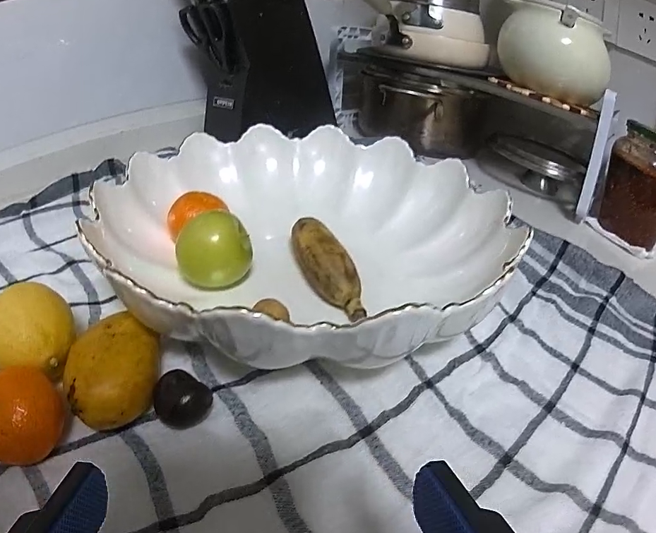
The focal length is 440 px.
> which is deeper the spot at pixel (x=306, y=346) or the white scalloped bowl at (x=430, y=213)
The white scalloped bowl at (x=430, y=213)
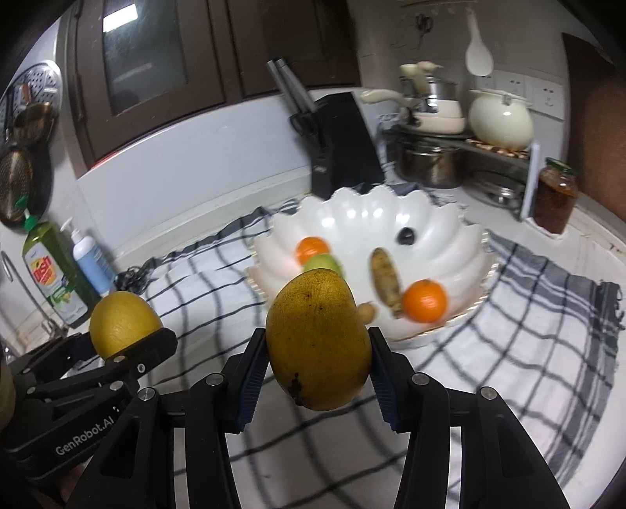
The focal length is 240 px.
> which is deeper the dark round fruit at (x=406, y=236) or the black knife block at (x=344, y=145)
The black knife block
